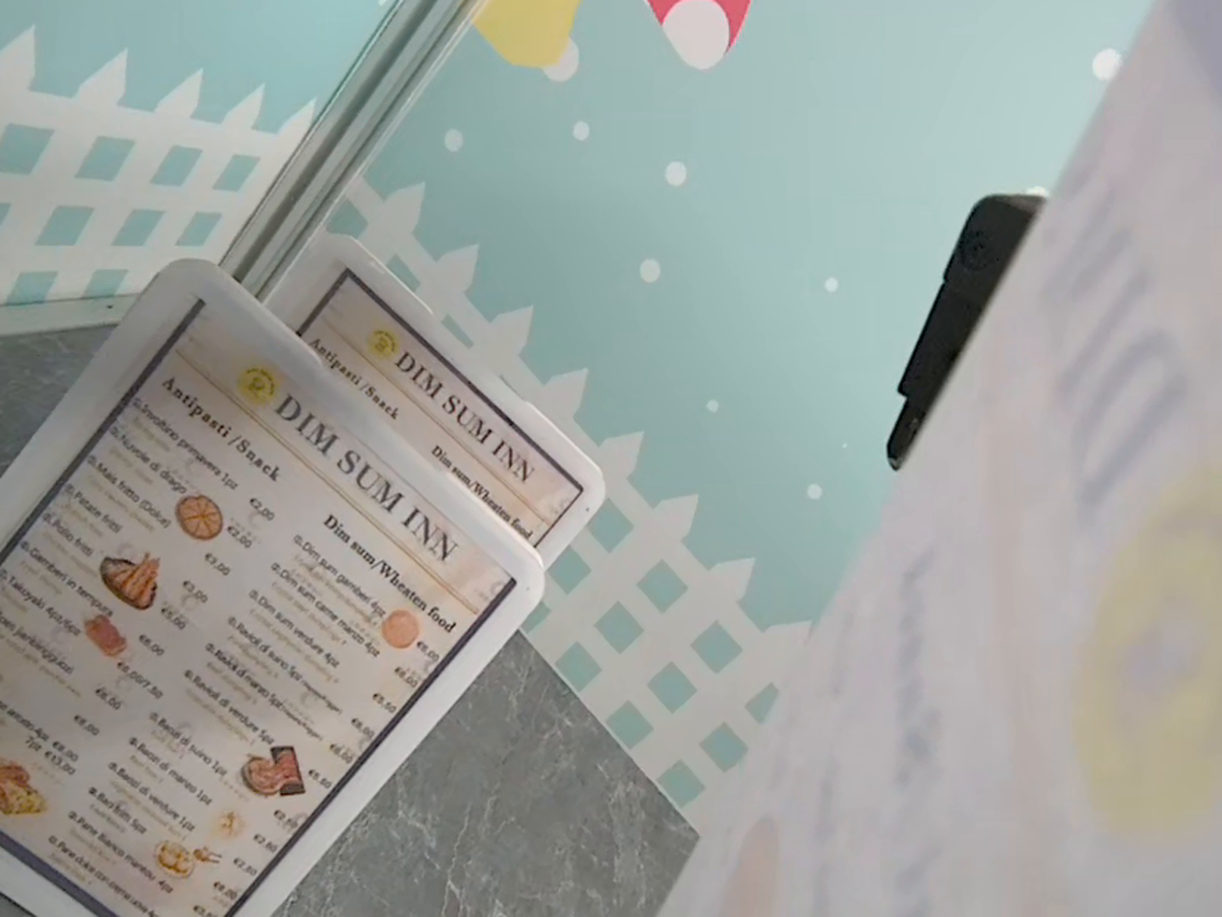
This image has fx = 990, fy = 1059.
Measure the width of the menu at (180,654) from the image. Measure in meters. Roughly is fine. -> about 0.21 meters
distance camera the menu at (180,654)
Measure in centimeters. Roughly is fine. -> about 36 centimeters
